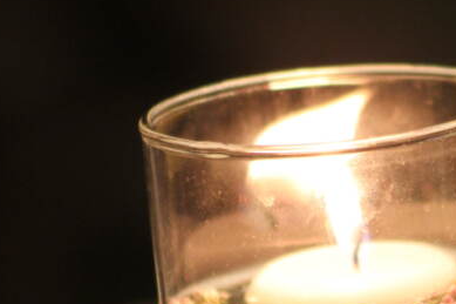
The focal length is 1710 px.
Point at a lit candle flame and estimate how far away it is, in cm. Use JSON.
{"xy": [320, 167], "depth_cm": 35.9}
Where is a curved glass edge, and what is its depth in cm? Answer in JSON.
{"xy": [311, 82], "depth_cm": 41.6}
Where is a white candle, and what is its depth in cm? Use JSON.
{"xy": [349, 283], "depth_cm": 37.4}
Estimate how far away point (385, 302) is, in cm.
36.6
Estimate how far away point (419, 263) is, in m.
0.371
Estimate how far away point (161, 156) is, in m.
0.376
